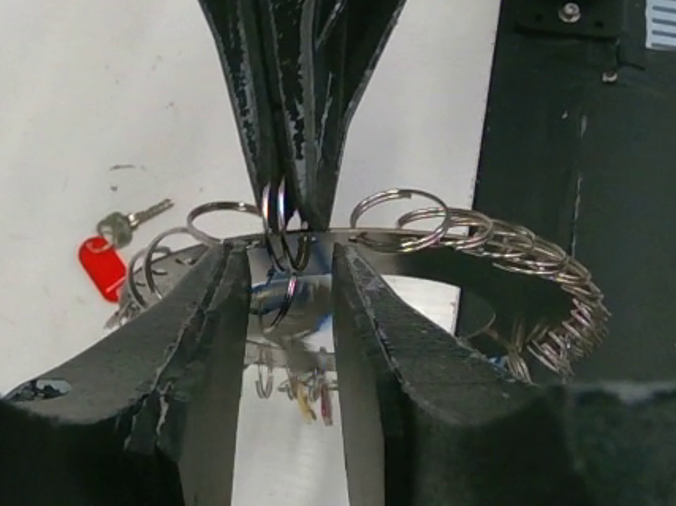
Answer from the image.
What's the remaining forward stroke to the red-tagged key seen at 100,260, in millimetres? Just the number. 157
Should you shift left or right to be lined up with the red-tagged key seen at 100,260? left
